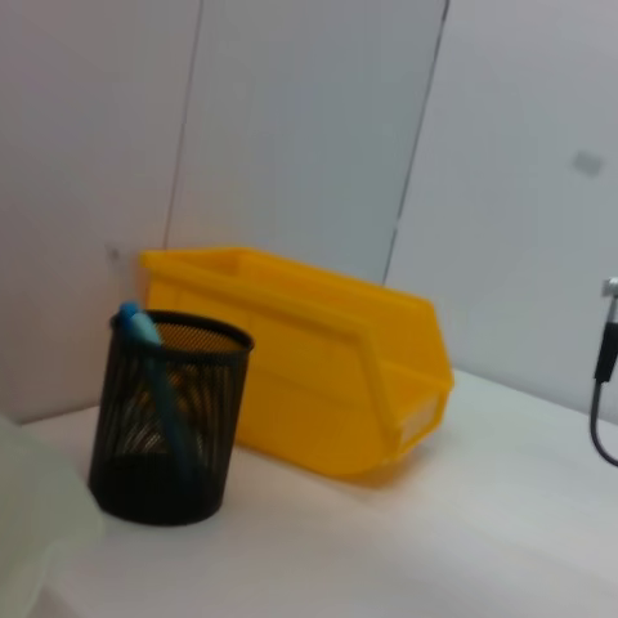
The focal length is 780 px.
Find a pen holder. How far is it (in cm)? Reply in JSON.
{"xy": [169, 406], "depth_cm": 42.4}
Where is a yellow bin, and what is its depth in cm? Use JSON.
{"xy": [349, 383], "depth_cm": 52.0}
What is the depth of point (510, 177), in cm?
88.7
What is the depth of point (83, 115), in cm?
50.2
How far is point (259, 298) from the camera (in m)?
0.533
